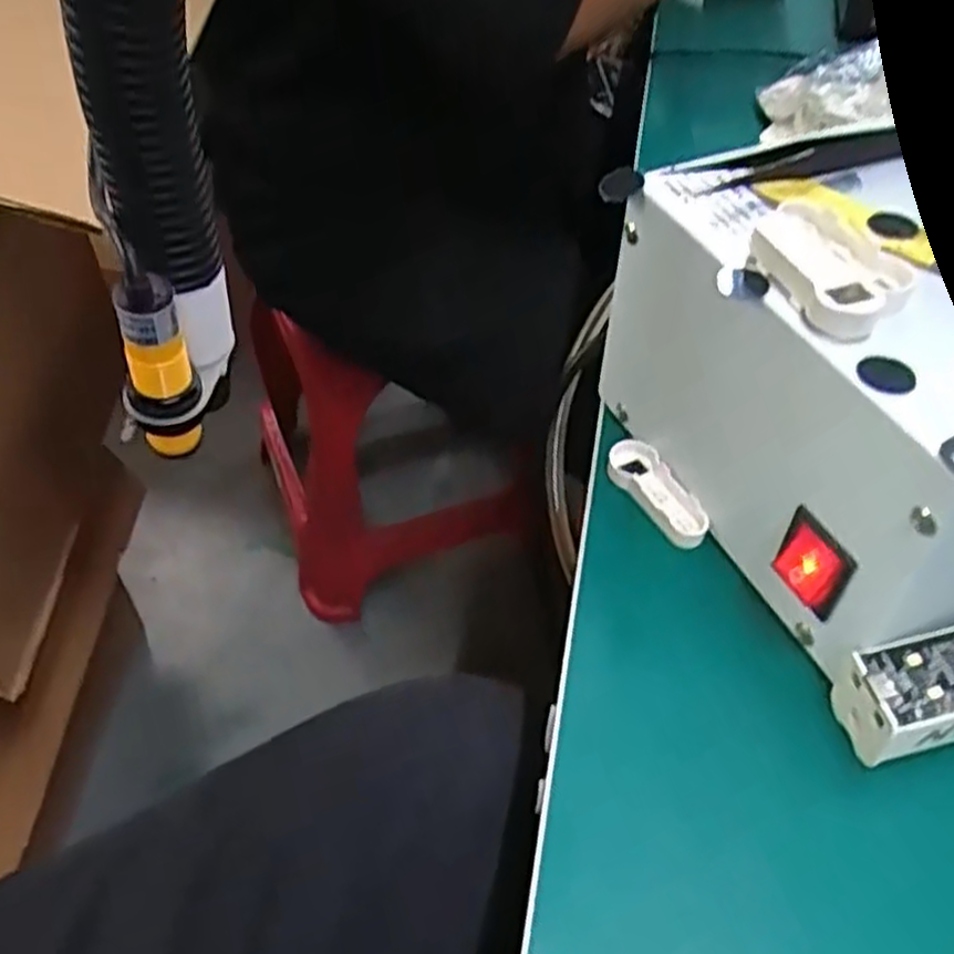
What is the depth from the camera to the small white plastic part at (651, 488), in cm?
34.1
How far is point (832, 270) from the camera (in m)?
0.26
